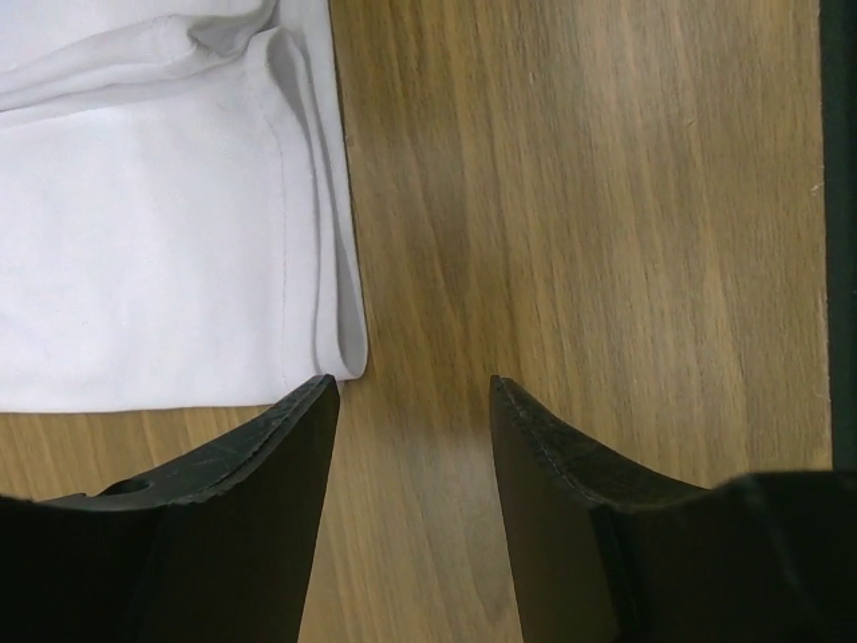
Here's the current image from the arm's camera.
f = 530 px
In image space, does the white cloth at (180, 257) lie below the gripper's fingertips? no
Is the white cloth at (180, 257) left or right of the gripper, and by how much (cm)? left by 8.2 centimetres
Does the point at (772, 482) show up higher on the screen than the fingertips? no
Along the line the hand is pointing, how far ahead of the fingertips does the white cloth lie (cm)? approximately 5.3 centimetres
